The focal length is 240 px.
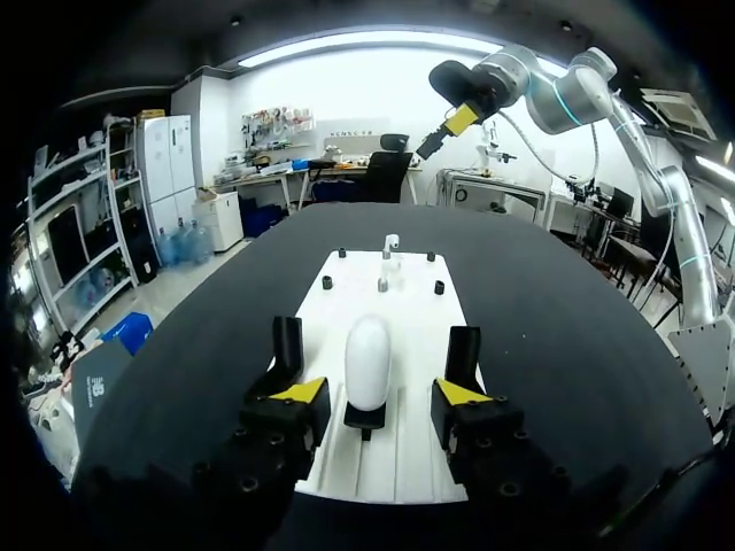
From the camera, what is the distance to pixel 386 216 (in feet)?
1.776

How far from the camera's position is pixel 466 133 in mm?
2397

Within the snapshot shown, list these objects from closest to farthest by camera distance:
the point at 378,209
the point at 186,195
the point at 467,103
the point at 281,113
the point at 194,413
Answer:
the point at 194,413 → the point at 467,103 → the point at 378,209 → the point at 186,195 → the point at 281,113

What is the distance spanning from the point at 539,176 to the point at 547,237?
8.572 feet

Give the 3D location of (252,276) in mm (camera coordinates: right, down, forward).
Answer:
(-183, -18, 300)

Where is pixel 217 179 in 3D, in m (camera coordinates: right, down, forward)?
(-2.262, -1.486, 2.470)

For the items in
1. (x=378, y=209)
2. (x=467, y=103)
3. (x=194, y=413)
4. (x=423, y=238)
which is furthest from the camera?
(x=378, y=209)

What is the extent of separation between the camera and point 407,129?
8.107 feet

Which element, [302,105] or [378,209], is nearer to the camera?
[378,209]

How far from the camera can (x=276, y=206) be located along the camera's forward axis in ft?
8.714

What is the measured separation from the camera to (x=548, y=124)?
0.956 ft

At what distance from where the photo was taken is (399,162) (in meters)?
1.845

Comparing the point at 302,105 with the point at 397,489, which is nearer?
the point at 397,489

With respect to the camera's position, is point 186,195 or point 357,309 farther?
point 186,195

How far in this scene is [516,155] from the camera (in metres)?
2.412

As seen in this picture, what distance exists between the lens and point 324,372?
0.164 metres

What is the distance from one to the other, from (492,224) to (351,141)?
8.962ft

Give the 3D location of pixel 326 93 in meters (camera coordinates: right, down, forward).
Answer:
(-0.735, -2.497, 2.283)

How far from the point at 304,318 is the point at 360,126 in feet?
10.062

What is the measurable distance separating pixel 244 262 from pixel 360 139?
287.7 centimetres

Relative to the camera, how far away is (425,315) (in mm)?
225

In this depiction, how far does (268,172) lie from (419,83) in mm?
2139

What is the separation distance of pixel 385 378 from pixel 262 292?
213 millimetres
